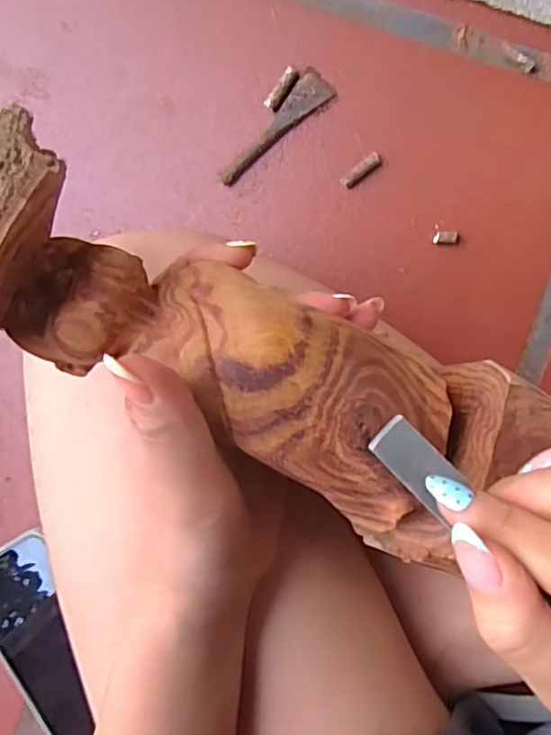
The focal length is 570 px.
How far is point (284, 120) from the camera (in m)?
0.40
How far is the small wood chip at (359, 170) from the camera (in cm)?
39.4
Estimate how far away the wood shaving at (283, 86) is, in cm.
39.7
